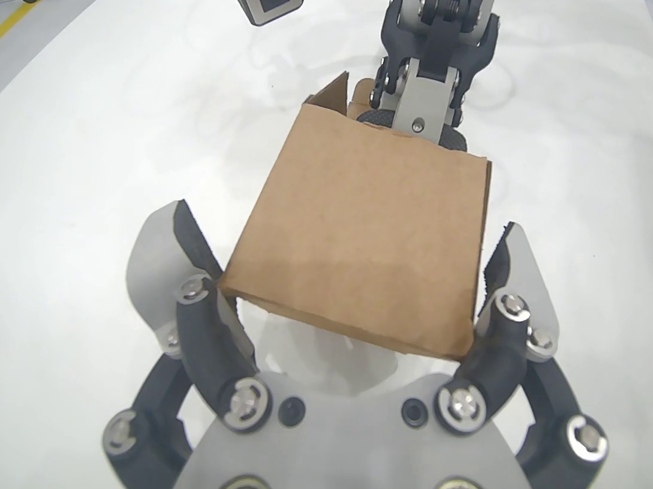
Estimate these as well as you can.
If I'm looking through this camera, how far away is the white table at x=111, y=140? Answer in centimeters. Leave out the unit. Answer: 19.6
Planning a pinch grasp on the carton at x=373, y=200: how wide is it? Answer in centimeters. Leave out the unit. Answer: 8.3
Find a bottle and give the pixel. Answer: Can't see any bottle.
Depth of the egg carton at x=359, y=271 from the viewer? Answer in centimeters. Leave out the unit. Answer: Egg carton not visible.
